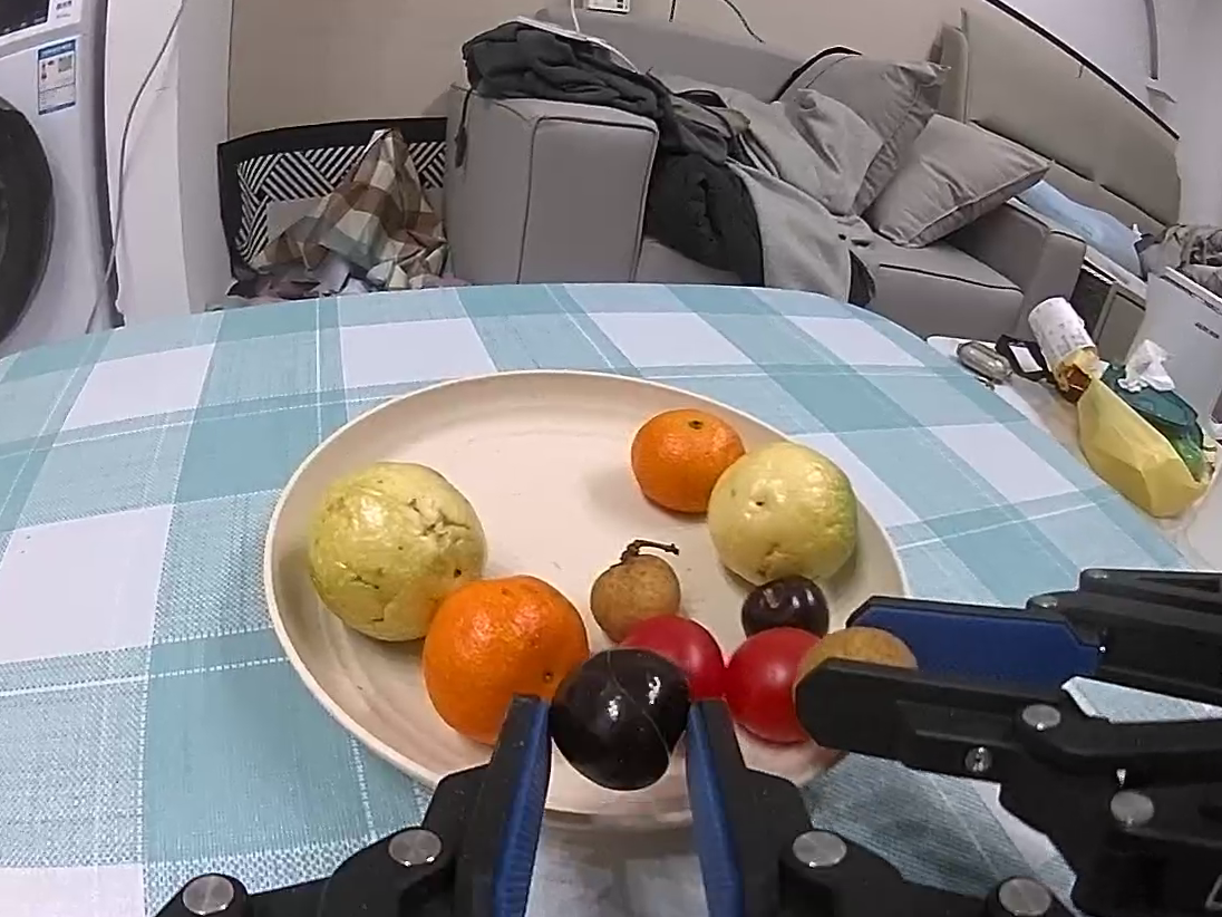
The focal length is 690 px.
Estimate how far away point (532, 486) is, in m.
0.250
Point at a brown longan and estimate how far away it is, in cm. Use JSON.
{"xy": [859, 645], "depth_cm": 13.8}
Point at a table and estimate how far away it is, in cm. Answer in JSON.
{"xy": [78, 509], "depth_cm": 20.8}
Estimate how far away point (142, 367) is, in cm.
29.5
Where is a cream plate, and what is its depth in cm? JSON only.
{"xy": [524, 431], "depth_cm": 27.1}
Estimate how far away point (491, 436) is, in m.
0.265
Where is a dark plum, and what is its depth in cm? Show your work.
Position in the image: (785, 606)
Endpoints: (743, 606), (827, 606)
Size in the image = 827 - 743 = 84 px
Actual size ≈ 2.5 cm
Depth = focal length × actual size / size in the image = 690 × 2.5 / 84 = 20.5 cm
